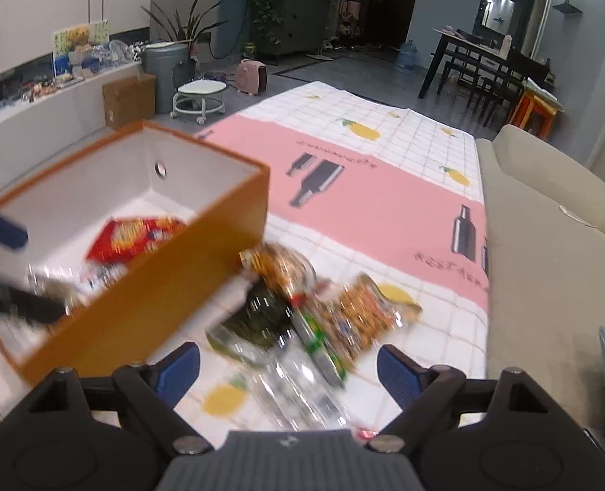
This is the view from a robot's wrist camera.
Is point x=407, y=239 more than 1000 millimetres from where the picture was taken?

no

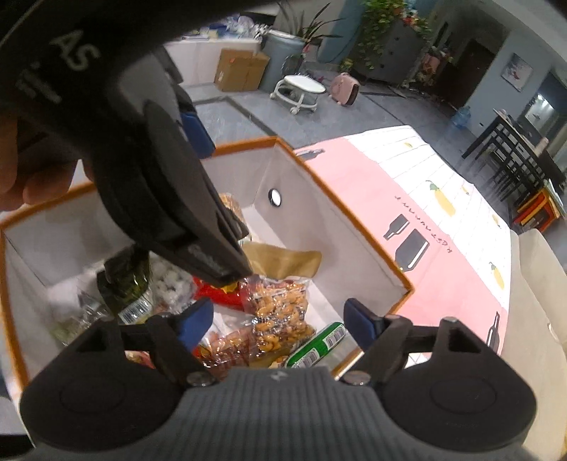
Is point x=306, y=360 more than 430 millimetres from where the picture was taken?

no

